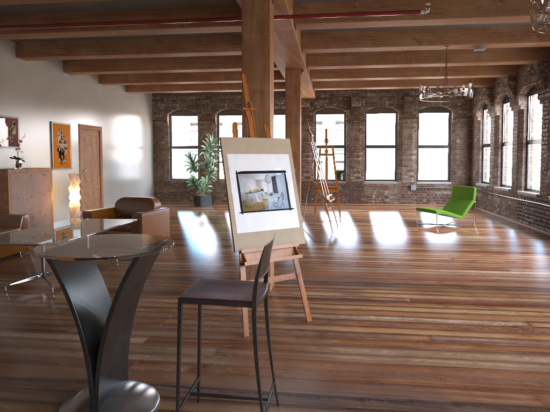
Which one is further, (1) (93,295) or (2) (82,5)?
(2) (82,5)

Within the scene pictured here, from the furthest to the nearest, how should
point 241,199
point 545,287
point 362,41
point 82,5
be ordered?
1. point 362,41
2. point 82,5
3. point 545,287
4. point 241,199

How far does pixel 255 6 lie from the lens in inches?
188

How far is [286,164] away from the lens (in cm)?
422

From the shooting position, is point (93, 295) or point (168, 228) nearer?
point (93, 295)

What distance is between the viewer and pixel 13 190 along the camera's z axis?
760 cm

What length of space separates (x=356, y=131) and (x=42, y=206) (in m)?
8.66

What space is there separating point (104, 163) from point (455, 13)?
8.58 m

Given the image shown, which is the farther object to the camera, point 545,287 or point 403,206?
point 403,206

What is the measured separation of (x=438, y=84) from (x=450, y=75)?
3389 millimetres

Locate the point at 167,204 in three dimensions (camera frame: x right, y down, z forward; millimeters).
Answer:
(-3202, 601, 14218)

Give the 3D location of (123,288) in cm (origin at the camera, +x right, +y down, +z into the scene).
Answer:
(-78, 54, 244)

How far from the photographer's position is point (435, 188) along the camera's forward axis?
13614 millimetres

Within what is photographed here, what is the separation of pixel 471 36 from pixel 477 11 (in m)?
1.51

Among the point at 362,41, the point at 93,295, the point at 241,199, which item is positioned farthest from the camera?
the point at 362,41

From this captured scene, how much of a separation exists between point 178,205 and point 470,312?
10.7m

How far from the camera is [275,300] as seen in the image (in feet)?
15.2

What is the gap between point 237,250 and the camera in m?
3.78

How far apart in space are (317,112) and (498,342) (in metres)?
11.0

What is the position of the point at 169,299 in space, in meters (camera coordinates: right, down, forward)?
(-1.04, 1.14, 4.67)

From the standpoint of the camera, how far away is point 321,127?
14090mm

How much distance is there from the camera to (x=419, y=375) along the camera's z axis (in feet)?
9.99

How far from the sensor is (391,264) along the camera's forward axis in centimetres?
621
